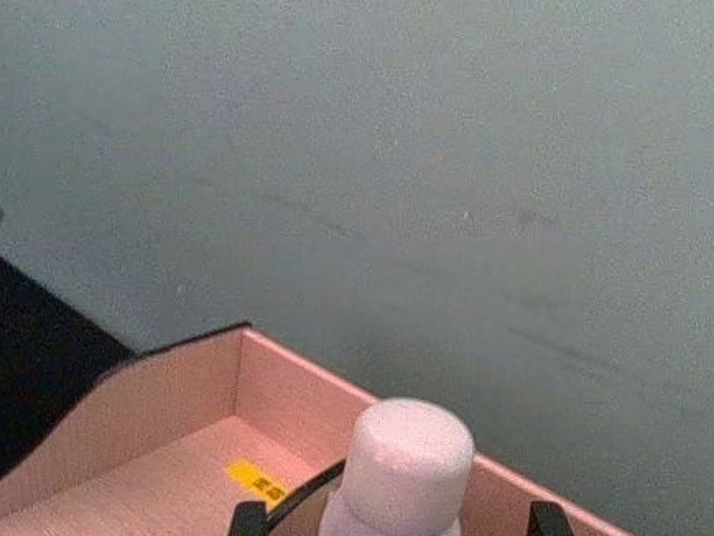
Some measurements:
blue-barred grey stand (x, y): blue-barred grey stand not visible
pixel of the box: (94, 533)
